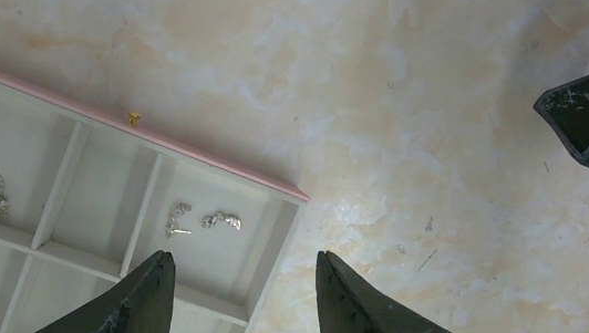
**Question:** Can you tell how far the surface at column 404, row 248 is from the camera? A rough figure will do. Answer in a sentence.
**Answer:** The depth of the surface at column 404, row 248 is 333 millimetres.

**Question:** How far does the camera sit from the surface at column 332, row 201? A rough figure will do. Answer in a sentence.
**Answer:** The photo places the surface at column 332, row 201 at a depth of 316 millimetres.

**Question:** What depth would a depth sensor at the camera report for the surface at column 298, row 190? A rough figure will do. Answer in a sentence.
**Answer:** The photo places the surface at column 298, row 190 at a depth of 298 millimetres.

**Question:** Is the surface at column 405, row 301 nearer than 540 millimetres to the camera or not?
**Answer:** Yes

